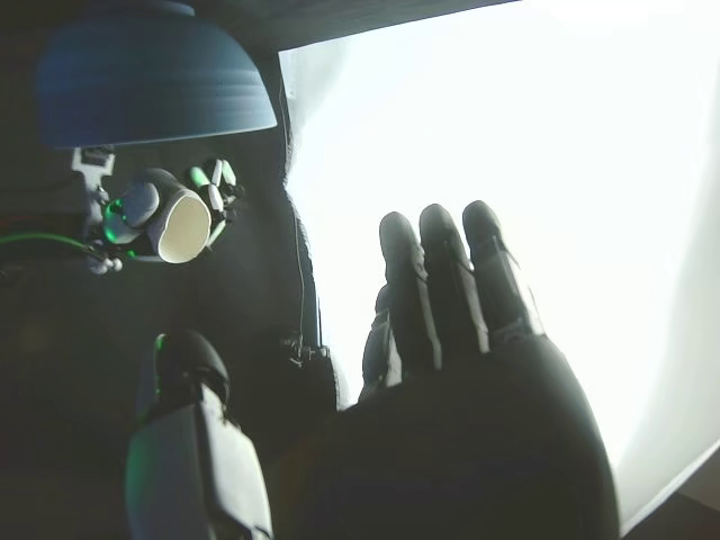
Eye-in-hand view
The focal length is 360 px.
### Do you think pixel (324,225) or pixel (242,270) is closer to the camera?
Pixel (324,225), I think.

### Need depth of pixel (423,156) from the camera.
13.5 inches from the camera.

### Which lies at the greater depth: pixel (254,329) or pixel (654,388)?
Pixel (254,329) is the farther one.

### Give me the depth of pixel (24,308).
Roughly 19.0 inches.

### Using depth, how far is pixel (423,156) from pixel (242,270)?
~14.9 inches

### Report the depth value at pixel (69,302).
Looks like 19.9 inches.

